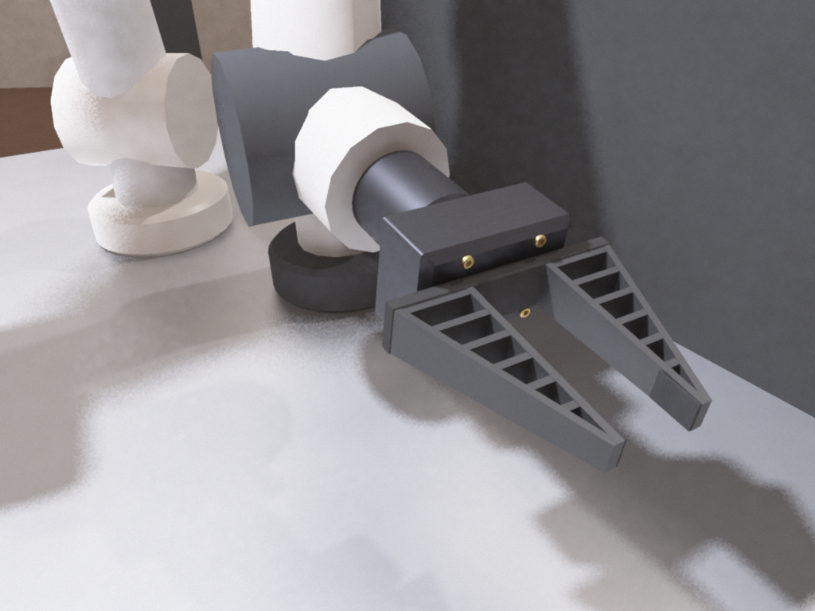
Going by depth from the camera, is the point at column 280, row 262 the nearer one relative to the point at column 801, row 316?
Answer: no
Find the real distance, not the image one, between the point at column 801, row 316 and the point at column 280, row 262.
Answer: approximately 0.334 metres
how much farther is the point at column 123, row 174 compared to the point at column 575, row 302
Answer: approximately 0.355 metres
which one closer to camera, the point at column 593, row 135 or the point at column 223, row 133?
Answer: the point at column 223, row 133
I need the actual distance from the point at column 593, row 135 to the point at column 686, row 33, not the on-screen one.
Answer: approximately 0.096 metres
